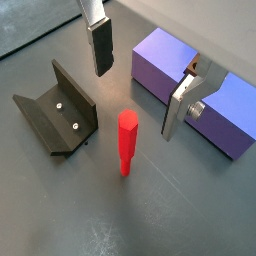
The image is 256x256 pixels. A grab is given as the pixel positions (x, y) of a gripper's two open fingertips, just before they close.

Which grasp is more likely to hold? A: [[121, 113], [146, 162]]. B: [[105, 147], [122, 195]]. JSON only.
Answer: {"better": "A", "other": "slips"}

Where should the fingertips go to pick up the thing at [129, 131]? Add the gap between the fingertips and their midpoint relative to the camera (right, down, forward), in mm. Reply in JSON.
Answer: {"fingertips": [[110, 138], [144, 141]], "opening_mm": 42, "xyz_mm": [3, 11, 192]}

